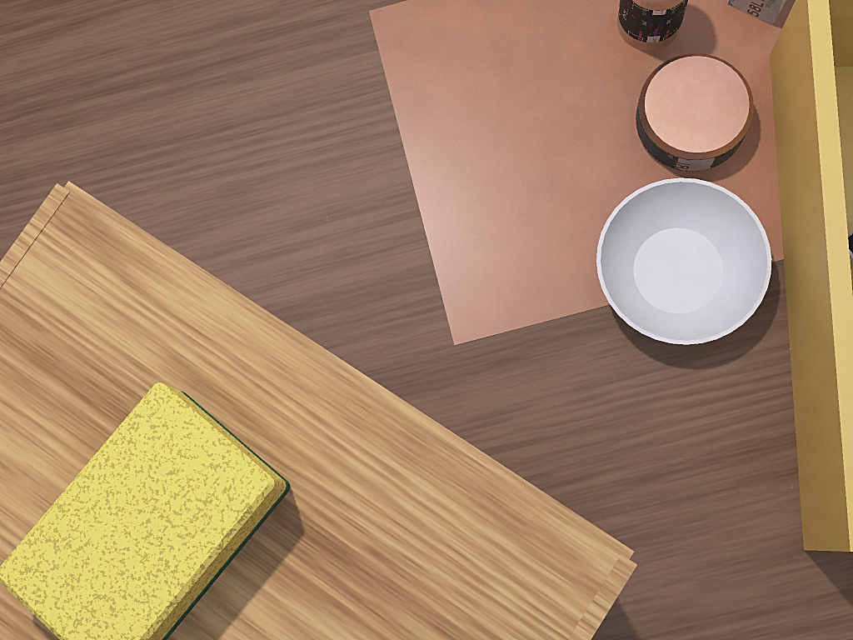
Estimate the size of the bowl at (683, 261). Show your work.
True span ≈ 12.5 cm
Endpoints: (596, 261), (770, 261)
Span in the image = 770 - 596 = 174 px
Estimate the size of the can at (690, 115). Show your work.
True span ≈ 8.9 cm
Endpoints: (666, 165), (720, 58)
Span in the image = √((720 - 666)² + (165 - 58)²) = 120 px
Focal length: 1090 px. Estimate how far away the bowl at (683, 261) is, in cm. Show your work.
Depth = focal length × true span / span in the image = 1090 × 12.5 / 174 = 78.3 cm
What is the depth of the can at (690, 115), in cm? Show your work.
Depth = focal length × true span / span in the image = 1090 × 8.9 / 120 = 80.8 cm
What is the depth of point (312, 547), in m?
0.417
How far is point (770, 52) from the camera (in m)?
0.855
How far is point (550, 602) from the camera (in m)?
0.404
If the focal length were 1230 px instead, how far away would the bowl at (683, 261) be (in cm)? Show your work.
Depth = focal length × true span / span in the image = 1230 × 12.5 / 174 = 88.4 cm
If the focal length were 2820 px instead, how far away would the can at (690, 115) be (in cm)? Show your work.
Depth = focal length × true span / span in the image = 2820 × 8.9 / 120 = 209.2 cm
